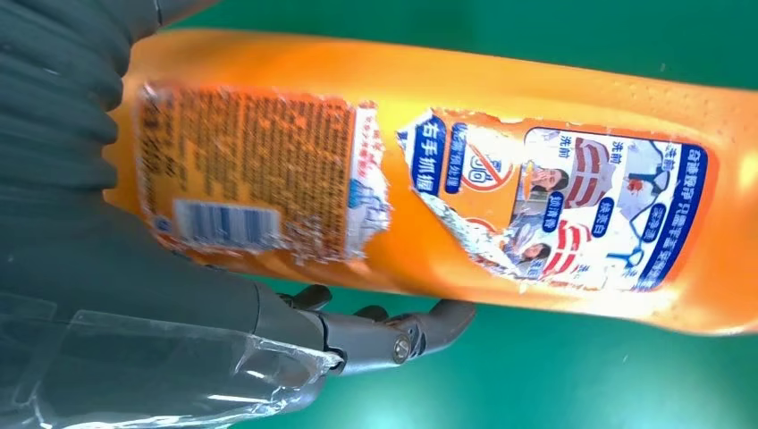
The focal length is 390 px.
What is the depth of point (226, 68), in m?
0.115
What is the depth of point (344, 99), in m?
0.113
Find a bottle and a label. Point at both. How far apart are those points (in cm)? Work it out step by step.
Bottle: at (356, 164), depth ≈ 11.5 cm
Label: at (261, 179), depth ≈ 11.7 cm
Difference in the image plane ≈ 2.9 cm
Depth difference = 11.7 - 11.5 = 0.2 cm
Straight-line distance = √(difference in the image plane² + depth difference²) = √(2.9² + 0.2²) = 2.9 cm
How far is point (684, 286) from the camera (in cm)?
12.4
